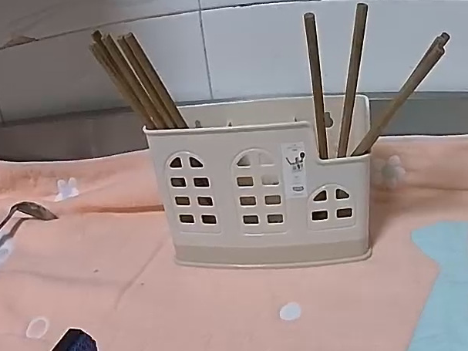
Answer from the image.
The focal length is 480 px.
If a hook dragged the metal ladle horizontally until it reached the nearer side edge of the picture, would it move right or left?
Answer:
left
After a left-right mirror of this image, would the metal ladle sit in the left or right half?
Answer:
right
